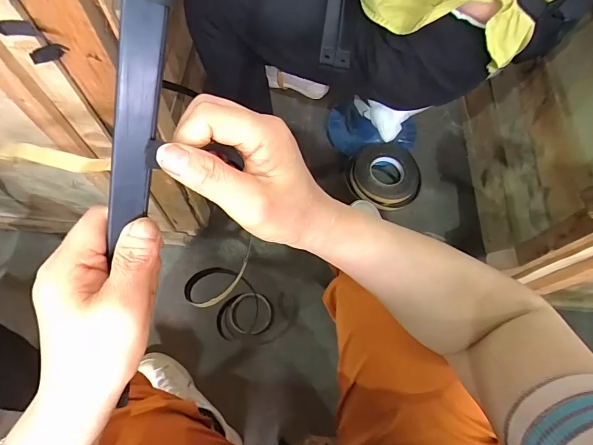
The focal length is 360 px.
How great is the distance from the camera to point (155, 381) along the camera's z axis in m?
0.62

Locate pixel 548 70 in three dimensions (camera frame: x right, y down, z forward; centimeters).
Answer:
(45.3, -27.3, 65.0)

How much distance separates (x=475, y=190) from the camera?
2.807 feet

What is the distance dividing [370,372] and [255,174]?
246mm

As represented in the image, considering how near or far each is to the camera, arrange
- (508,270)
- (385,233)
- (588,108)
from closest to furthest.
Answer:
(385,233), (588,108), (508,270)

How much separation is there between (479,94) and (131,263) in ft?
3.14

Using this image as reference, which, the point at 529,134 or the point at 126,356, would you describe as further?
the point at 529,134

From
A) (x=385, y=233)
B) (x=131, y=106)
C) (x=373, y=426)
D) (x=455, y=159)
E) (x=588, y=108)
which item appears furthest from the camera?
(x=455, y=159)

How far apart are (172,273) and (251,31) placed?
0.50 meters

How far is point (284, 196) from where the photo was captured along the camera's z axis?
202 millimetres

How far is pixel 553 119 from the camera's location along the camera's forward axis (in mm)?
628

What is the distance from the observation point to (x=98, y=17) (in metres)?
0.33

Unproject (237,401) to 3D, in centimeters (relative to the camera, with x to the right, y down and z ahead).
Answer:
(-10.9, 33.2, 67.1)

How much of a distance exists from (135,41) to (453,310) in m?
0.26

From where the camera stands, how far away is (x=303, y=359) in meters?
0.72

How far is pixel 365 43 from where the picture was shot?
19.79 inches

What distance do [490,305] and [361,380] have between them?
16.0 cm

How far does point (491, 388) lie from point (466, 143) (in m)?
0.77

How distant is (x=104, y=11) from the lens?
0.33 metres

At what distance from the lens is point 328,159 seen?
0.85m

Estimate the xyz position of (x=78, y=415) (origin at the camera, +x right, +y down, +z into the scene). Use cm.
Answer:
(-11.3, 10.0, 18.8)

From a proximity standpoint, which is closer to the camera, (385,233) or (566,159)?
(385,233)

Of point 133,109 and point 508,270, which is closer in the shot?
point 133,109
